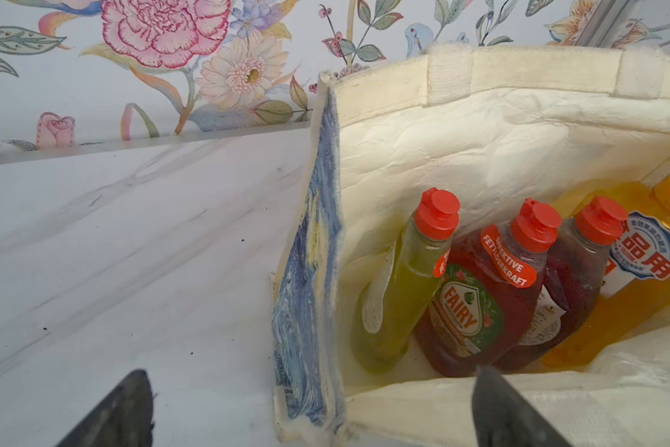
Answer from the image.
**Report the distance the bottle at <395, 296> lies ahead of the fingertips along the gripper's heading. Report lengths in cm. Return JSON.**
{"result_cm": 17.0}

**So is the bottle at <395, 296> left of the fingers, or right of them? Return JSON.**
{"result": "right"}

